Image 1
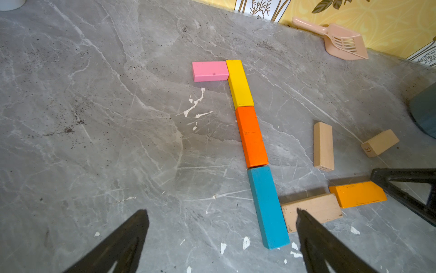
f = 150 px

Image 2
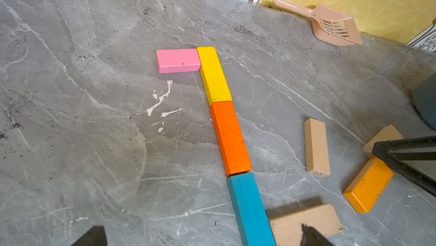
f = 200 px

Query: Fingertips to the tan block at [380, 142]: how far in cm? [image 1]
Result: I estimate 34.4 centimeters.
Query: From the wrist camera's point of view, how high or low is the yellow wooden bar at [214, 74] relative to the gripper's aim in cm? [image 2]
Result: Estimate: 1.8 centimeters up.
